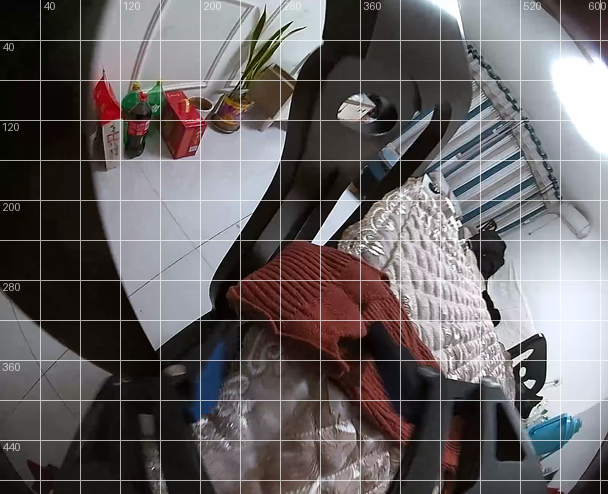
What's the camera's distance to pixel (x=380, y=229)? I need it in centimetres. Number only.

17.2

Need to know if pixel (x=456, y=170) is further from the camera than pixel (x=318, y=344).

Yep

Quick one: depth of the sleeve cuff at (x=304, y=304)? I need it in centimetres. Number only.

8.9

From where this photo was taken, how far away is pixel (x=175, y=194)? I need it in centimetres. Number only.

86.9

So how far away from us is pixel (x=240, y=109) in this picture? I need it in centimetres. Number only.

111.7

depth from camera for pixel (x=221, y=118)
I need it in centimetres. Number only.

115.1

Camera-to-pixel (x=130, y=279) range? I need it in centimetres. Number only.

64.6

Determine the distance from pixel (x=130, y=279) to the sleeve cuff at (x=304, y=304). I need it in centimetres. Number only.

80.7

